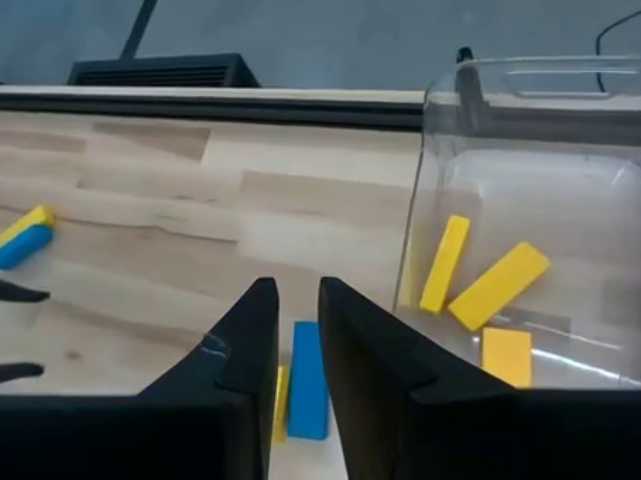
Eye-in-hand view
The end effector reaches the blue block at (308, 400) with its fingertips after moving 1.0 in right, 8.0 in down and 7.6 in forward.
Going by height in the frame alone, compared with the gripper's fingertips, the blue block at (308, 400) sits lower.
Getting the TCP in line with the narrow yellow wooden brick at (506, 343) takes 6.1 in right and 5.1 in down.
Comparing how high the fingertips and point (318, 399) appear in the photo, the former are higher.
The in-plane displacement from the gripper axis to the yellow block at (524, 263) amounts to 7.1 in right and 3.5 in down.
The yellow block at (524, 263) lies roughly 11.4 in from the fingertips.
